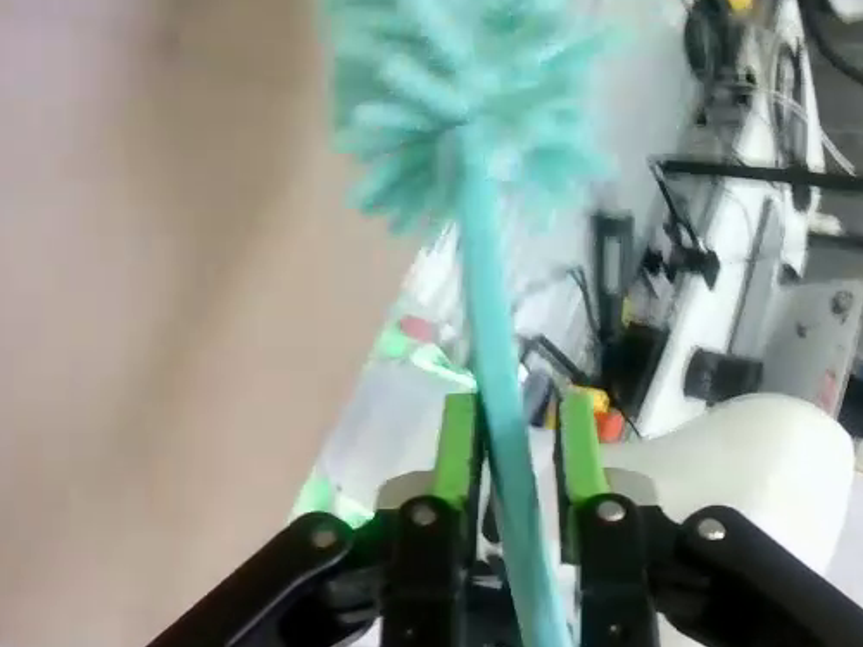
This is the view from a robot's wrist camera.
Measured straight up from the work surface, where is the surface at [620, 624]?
Measured up from the work surface, the surface at [620, 624] is at 0.249 meters.
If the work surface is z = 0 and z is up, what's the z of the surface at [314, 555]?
Relative to the work surface, the height of the surface at [314, 555] is 0.203 meters.
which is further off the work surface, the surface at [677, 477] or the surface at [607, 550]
The one that's higher is the surface at [607, 550].
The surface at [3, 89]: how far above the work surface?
The surface at [3, 89] is 0.000 meters above the work surface.
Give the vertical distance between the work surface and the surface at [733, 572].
The surface at [733, 572] is 0.259 meters above the work surface.
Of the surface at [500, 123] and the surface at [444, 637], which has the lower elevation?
The one that's lower is the surface at [500, 123].
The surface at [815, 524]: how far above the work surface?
Relative to the work surface, the height of the surface at [815, 524] is 0.254 meters.
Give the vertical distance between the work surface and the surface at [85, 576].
The surface at [85, 576] is 0.000 meters above the work surface.
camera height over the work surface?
The lens's height over the work surface is 0.274 meters.
